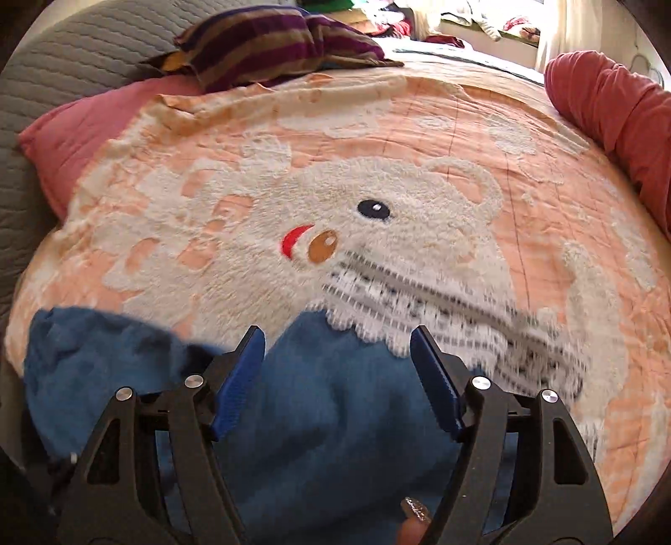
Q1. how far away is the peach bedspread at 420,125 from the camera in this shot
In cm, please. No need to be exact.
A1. 33 centimetres

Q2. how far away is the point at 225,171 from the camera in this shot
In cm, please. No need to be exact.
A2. 31 centimetres

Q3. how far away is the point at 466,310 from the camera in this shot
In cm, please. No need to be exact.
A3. 17 centimetres

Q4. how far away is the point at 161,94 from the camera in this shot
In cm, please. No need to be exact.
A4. 40 centimetres

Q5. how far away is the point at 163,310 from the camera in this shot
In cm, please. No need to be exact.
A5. 19 centimetres

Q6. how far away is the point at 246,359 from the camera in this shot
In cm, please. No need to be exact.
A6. 9 centimetres

